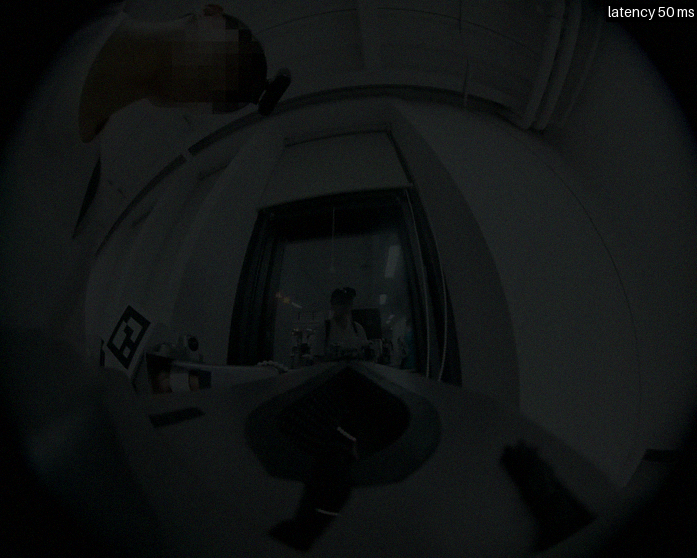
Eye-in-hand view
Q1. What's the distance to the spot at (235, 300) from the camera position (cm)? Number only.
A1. 55.7

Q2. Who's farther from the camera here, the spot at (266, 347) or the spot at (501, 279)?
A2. spot at (266, 347)

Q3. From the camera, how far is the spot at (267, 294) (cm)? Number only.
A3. 72.0

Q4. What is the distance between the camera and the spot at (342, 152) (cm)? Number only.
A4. 83.5

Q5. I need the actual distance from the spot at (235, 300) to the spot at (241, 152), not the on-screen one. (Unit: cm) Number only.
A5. 75.0

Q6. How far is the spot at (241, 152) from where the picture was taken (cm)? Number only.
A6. 62.8

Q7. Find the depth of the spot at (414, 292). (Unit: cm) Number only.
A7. 59.2

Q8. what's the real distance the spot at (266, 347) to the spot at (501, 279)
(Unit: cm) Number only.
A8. 83.1

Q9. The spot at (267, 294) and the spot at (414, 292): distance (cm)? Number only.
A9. 64.2

